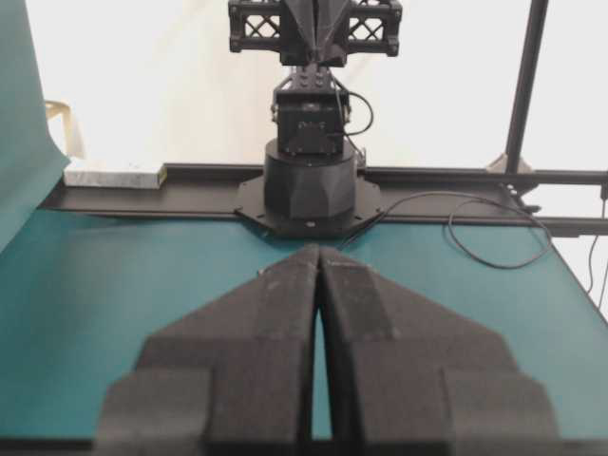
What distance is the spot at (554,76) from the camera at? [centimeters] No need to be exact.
106 cm
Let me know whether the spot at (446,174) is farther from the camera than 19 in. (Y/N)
Y
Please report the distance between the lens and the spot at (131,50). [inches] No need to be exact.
42 in
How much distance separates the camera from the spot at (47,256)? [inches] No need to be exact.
29 in
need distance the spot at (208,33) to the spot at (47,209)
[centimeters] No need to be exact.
40 cm
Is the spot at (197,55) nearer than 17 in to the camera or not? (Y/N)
N
